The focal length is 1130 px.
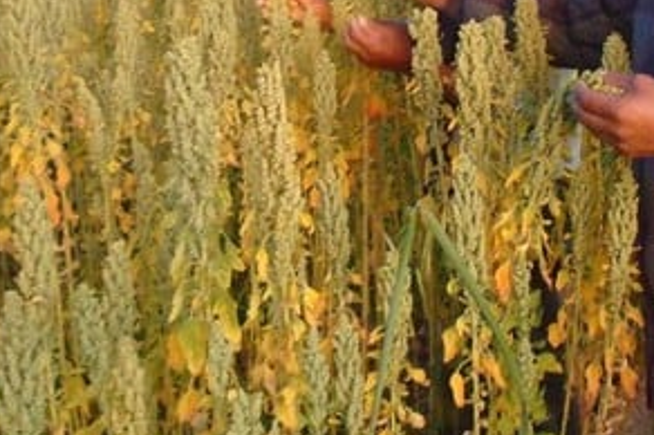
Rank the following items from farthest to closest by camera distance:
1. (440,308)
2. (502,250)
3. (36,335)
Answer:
(440,308), (502,250), (36,335)

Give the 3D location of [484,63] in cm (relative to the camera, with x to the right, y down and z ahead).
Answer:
(28, -27, 199)

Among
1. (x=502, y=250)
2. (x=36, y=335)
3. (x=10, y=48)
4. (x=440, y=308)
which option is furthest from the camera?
(x=440, y=308)

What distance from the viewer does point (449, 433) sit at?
320 centimetres

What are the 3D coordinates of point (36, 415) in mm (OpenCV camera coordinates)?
(-428, 292, 1776)

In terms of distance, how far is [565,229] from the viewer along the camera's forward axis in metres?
2.58

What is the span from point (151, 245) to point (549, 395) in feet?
3.59

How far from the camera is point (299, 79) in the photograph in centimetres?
274

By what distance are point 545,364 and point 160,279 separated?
0.78m

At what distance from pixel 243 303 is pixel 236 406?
162 centimetres

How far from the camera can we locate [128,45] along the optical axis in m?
2.67

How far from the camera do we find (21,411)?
5.75 feet

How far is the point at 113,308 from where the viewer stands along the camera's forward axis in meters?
1.90

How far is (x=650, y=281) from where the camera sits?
6.70 feet

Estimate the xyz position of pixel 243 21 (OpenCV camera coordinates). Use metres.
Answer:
(-0.24, -0.57, 3.31)

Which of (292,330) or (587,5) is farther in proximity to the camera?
(587,5)

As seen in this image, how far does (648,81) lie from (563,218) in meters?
0.63

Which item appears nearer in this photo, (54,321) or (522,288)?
(522,288)

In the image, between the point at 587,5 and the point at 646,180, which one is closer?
the point at 646,180

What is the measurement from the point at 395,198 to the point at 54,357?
1.44 meters

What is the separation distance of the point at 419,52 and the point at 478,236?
0.60m

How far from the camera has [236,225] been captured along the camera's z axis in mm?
3337

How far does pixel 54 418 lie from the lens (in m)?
2.01
